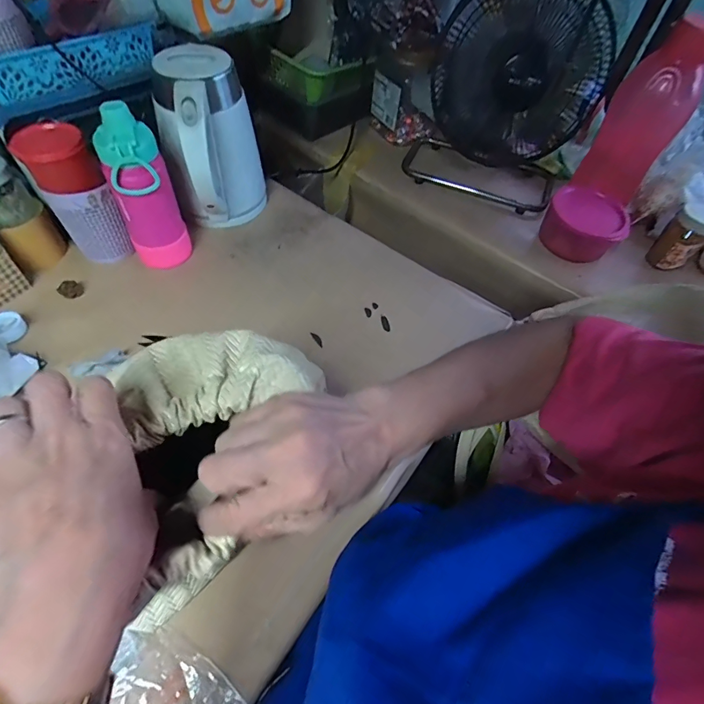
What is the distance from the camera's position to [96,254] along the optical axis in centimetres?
61.1

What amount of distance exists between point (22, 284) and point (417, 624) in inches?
25.18

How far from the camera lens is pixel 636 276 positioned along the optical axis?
74.4cm

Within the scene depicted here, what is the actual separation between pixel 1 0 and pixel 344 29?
1.899ft

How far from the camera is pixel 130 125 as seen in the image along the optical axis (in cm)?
49.7

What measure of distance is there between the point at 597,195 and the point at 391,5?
508 mm

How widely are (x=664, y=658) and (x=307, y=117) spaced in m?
0.951

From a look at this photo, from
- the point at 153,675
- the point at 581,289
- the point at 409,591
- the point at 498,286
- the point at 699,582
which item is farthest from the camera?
the point at 498,286

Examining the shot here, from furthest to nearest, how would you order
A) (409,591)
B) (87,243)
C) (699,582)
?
(87,243), (409,591), (699,582)

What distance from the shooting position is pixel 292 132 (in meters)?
0.925

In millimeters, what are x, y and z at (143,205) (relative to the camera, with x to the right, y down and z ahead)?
(-277, -195, 562)

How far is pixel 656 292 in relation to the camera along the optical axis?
596 mm

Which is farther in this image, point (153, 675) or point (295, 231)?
point (295, 231)

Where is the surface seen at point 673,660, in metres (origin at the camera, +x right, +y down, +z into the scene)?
(0.116, 0.111, 0.152)

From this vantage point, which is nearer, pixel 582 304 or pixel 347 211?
pixel 582 304

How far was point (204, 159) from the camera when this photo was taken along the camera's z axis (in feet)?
1.788

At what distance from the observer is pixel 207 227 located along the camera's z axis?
27.18 inches

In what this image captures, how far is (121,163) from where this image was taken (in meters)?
0.496

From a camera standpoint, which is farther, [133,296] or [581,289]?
[581,289]

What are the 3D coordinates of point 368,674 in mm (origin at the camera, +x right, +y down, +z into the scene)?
(8, 164, 215)

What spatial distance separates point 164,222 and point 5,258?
0.203m

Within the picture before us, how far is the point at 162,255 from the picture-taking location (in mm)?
636

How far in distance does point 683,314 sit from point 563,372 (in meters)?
0.366
